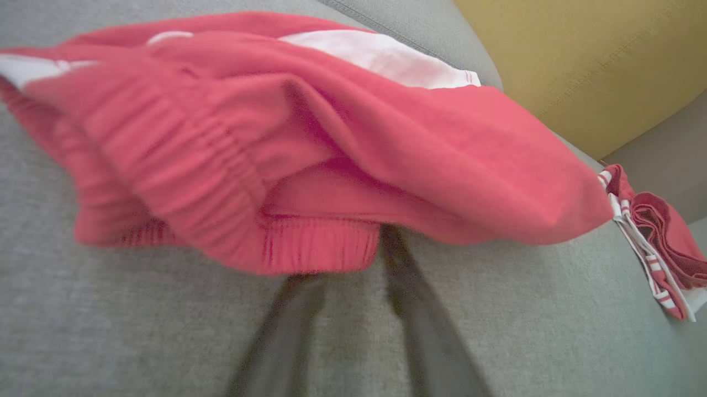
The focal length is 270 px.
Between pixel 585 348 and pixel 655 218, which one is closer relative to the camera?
pixel 585 348

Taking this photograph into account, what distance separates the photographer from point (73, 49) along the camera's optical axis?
8.0cm

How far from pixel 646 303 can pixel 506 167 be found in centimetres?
26.4

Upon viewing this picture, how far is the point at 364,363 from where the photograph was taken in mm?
99

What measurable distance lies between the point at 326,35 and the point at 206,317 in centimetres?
13.2

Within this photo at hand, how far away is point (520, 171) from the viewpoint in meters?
0.11

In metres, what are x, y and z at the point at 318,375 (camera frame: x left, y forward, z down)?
(0.012, 0.090, 0.055)

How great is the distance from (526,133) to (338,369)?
0.13 metres

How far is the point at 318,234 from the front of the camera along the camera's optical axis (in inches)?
3.19

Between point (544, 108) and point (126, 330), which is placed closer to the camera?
point (126, 330)

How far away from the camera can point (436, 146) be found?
77mm

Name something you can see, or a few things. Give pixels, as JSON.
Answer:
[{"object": "gathered waistband", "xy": [221, 188]}]

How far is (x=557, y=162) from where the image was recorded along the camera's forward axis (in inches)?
4.74

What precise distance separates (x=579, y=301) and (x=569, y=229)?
3.76 inches

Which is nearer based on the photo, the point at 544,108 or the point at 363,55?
the point at 363,55

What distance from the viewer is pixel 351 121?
0.07m

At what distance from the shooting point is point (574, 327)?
16.4 cm

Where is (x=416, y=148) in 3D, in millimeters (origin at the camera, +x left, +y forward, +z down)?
(-17, 75, -17)
